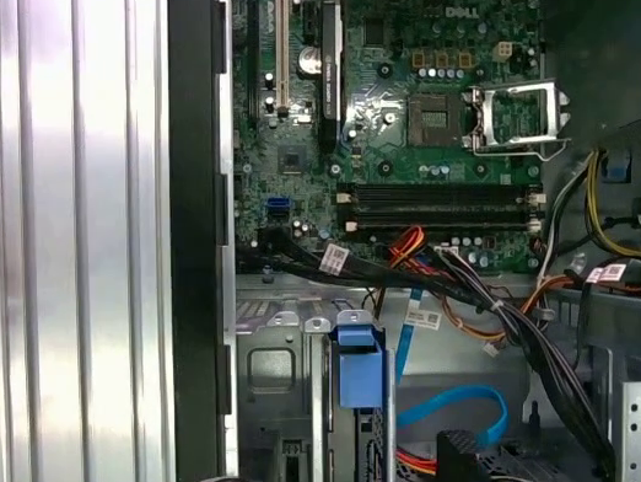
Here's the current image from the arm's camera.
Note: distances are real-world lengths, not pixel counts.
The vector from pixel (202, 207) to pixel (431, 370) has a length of 25.9 cm.
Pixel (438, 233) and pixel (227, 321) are 20.5 cm apart.
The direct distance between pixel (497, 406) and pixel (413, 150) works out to 22.1 cm.
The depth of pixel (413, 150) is 37.7 cm.
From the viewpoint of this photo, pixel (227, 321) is 21.8 cm away.
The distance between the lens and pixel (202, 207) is 21.2 cm.
